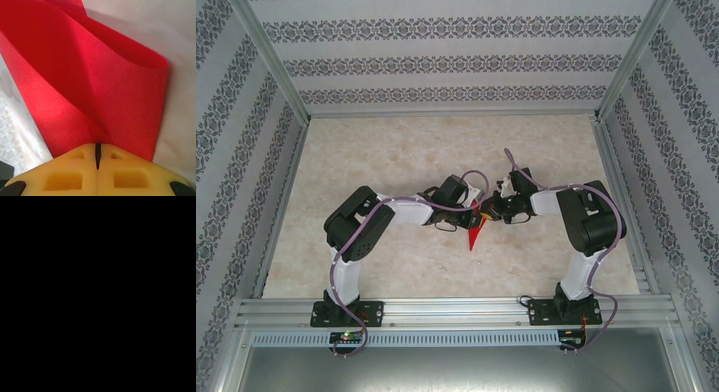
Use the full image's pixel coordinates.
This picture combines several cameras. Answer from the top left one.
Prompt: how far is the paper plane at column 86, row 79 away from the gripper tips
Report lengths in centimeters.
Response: 3.5 centimeters

